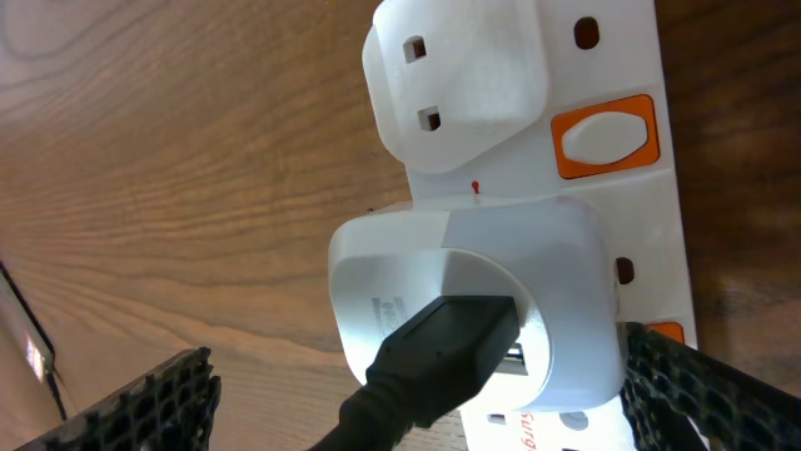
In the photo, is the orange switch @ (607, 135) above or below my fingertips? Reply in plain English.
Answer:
In the photo, the orange switch @ (607, 135) is above the fingertips.
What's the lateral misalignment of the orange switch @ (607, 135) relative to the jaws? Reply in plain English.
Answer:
Probably 1.9 inches right.
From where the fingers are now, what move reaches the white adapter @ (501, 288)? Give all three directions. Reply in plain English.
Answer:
0.8 inches right, 1.1 inches up and 0.3 inches back to reach the white adapter @ (501, 288).
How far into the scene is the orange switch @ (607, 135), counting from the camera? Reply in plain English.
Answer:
Close to 3.6 inches.
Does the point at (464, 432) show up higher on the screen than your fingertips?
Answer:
No.
